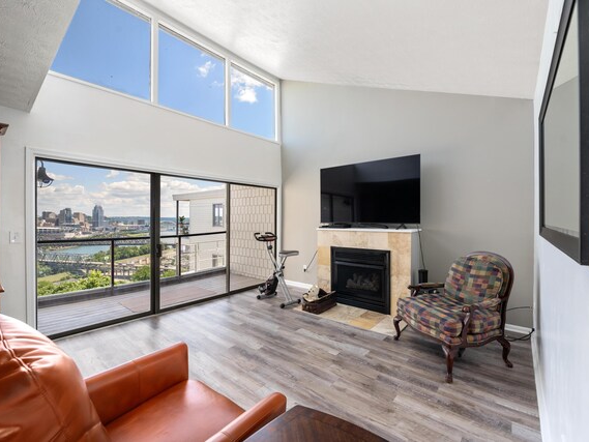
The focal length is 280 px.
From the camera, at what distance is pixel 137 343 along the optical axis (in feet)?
9.97

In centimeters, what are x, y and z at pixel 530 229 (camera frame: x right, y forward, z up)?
(264, 298, -9)

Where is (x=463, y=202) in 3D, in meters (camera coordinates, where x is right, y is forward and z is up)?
(2.14, 3.41, 0.24)

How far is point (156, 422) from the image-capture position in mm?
1264

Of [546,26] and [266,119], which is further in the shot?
[266,119]

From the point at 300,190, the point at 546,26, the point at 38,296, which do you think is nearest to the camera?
the point at 546,26

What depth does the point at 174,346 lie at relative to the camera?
1625 mm

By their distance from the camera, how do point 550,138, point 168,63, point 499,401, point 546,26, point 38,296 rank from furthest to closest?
point 168,63 > point 38,296 > point 499,401 > point 546,26 > point 550,138

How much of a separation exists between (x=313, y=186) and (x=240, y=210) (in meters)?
1.80

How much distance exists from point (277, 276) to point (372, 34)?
11.4ft

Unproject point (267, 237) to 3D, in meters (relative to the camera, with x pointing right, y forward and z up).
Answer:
(-0.42, 4.46, -0.27)

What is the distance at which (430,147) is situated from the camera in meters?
3.66

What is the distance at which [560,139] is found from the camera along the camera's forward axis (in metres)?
1.00

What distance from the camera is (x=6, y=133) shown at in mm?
2837

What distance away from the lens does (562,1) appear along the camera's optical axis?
3.69ft

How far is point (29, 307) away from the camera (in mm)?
2989

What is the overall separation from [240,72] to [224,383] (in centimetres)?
494

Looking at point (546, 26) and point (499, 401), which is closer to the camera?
point (546, 26)

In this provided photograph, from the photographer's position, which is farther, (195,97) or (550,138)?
(195,97)

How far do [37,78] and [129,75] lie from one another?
5.35ft

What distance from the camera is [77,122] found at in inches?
127

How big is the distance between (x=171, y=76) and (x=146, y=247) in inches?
100

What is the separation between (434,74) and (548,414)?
2671 millimetres
